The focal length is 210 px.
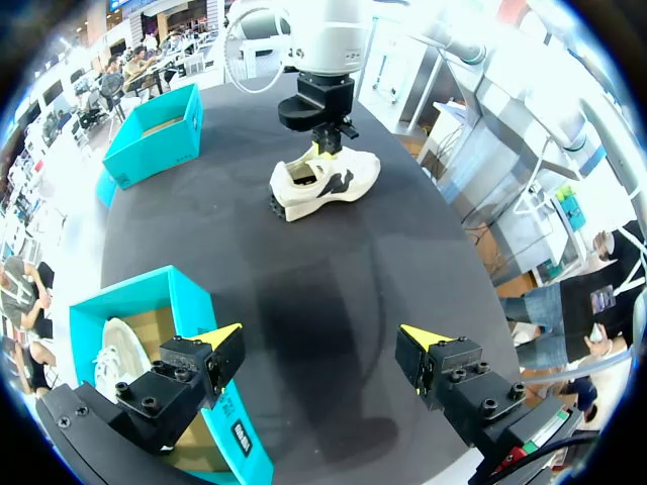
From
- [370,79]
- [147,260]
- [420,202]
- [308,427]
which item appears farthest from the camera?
[370,79]

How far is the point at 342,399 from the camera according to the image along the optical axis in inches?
11.96

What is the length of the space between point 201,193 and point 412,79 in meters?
2.18

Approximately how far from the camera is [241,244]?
16.23 inches

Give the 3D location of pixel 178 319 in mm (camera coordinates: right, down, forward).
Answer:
(-176, 89, 209)

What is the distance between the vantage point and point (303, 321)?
14.21 inches

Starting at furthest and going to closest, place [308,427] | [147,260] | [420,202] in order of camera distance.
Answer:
[420,202] > [147,260] > [308,427]

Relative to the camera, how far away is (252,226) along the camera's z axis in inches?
17.02

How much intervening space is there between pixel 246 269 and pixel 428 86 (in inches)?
86.94

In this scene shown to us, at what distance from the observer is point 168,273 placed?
231mm

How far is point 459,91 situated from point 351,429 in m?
2.63

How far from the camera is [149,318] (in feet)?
1.01

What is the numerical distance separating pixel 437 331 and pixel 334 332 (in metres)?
0.22

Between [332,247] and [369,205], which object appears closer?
[332,247]

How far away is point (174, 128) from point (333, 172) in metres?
0.43

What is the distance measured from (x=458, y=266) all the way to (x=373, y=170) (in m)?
0.31

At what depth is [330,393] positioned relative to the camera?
1.010ft

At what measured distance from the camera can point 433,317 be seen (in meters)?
0.39

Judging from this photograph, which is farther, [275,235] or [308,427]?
[275,235]

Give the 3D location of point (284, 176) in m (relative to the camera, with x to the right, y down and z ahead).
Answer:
(-0.067, -0.128, 0.367)

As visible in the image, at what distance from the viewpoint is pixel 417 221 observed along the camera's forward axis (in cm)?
48.9

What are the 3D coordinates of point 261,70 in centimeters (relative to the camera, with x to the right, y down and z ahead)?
(-90.4, -265.3, 228.5)
